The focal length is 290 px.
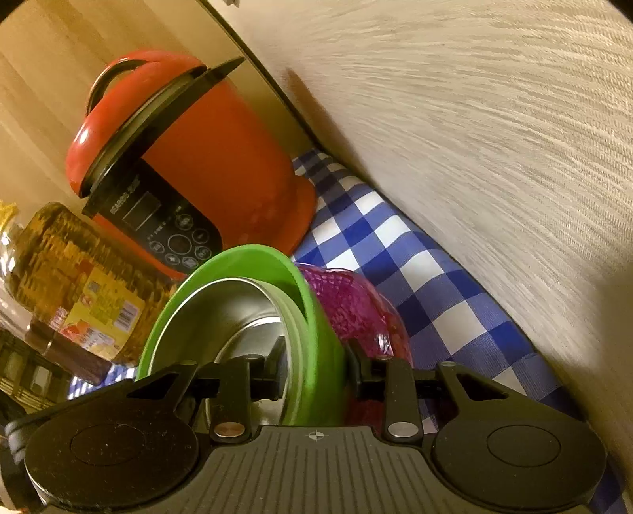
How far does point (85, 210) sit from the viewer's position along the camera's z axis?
8.87 inches

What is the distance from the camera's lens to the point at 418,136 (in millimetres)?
134

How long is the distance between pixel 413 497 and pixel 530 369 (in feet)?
0.462

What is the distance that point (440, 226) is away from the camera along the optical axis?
7.94 inches

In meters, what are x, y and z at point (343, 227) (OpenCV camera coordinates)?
(0.028, -0.046, 0.298)

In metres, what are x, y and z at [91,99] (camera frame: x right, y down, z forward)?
(-0.263, -0.203, 0.224)

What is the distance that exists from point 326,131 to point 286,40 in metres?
0.157

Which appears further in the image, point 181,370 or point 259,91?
point 259,91

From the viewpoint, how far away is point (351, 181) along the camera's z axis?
339mm

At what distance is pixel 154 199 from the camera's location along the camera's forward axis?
21.7cm

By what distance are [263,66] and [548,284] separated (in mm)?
450

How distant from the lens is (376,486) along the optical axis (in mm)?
41

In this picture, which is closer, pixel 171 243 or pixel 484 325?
pixel 484 325

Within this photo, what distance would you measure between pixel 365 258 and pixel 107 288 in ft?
1.129

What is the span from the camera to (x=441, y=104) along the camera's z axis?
3.70 inches

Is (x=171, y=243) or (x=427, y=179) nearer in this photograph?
(x=427, y=179)

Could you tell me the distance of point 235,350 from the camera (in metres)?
0.178
